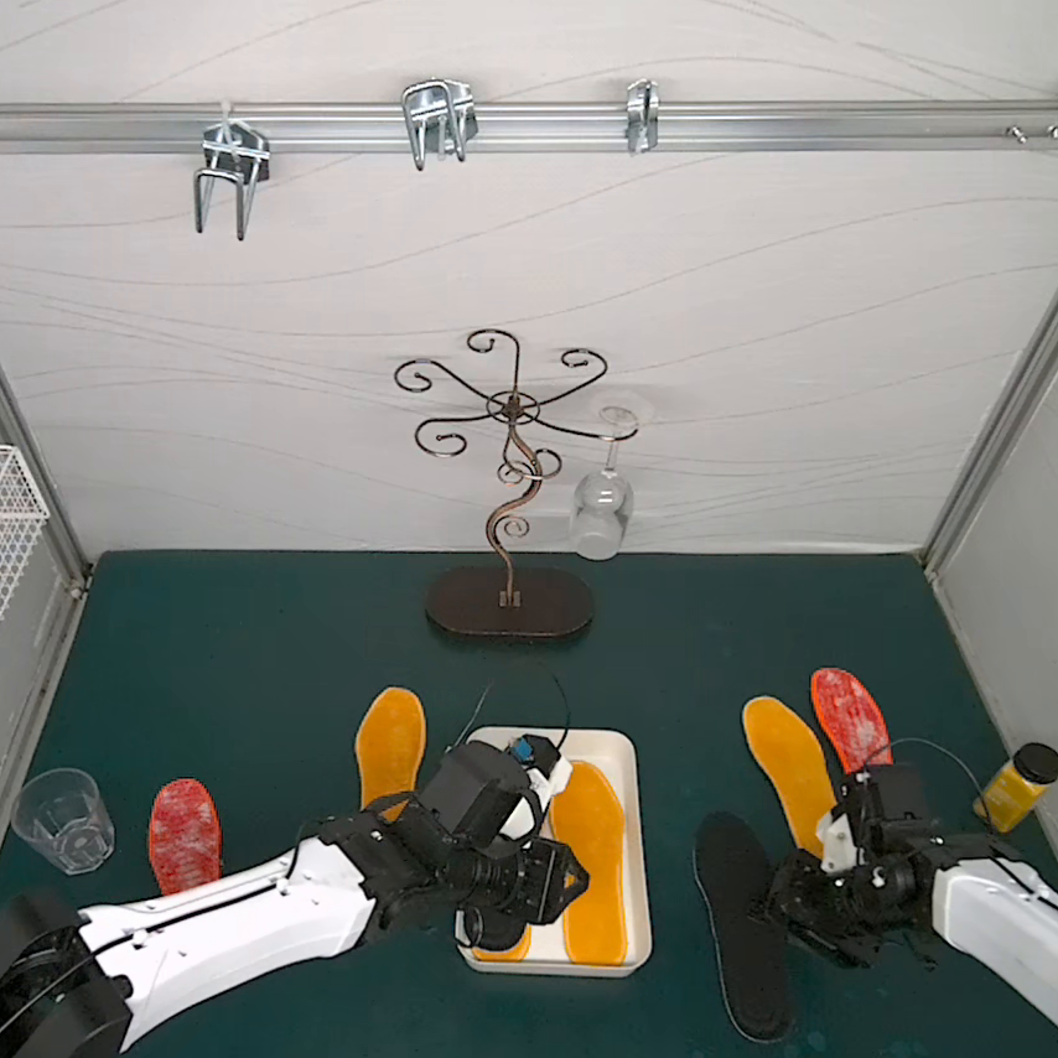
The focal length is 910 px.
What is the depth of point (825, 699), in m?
1.086
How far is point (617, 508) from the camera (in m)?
1.002
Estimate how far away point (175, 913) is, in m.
0.495
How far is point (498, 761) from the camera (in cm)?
67.5
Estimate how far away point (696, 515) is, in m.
1.224
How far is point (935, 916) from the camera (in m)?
0.634
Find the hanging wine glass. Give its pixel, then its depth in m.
(608, 507), 0.996 m
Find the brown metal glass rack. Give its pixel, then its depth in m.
(471, 605), 1.176 m
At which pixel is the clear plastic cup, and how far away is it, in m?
(61, 812), 0.957 m
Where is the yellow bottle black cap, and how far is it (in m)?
(1015, 789), 0.932 m
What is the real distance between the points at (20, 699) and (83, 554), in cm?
22.2
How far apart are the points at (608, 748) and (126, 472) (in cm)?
70.1
